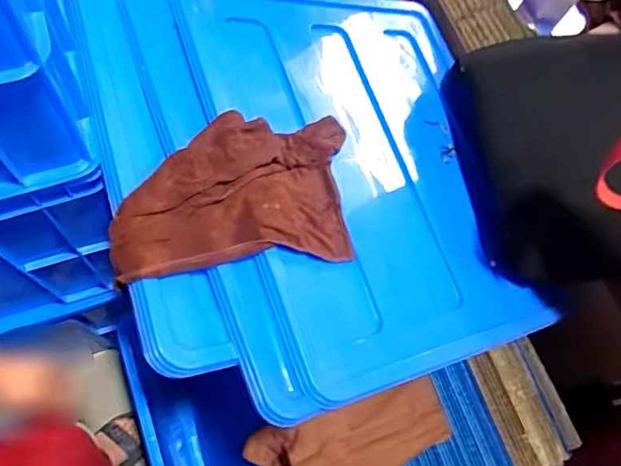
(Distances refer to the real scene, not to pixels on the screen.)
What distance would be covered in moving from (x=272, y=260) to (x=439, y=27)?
0.59 m

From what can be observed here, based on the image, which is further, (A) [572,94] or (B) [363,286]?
(A) [572,94]

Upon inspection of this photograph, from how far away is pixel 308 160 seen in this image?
0.74 meters

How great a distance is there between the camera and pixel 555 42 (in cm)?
89.4

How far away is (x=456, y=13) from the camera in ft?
3.28

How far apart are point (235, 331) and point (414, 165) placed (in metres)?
0.40

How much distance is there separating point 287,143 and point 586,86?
0.44m

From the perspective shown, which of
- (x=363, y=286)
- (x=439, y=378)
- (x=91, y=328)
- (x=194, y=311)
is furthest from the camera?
(x=91, y=328)

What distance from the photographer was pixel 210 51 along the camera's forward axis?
769mm

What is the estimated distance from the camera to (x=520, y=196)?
83.1cm

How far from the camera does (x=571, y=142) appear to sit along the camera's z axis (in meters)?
0.80

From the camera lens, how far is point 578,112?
0.81 meters

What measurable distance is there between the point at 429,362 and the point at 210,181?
34.6 cm

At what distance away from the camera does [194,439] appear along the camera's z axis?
4.000ft

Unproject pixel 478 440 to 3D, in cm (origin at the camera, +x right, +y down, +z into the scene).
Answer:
(22.9, 28.3, 77.5)

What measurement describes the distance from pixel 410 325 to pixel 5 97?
1.739 ft

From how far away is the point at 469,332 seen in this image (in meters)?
0.75

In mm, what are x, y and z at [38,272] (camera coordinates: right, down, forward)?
(-446, 65, 906)

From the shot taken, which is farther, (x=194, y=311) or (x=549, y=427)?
(x=549, y=427)

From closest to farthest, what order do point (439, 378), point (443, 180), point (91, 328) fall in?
point (439, 378) < point (443, 180) < point (91, 328)

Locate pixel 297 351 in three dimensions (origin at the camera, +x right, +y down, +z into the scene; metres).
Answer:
(-0.015, 0.135, 0.640)

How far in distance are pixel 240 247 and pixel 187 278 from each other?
0.226 feet

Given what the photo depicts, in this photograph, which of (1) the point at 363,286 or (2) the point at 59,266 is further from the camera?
(2) the point at 59,266
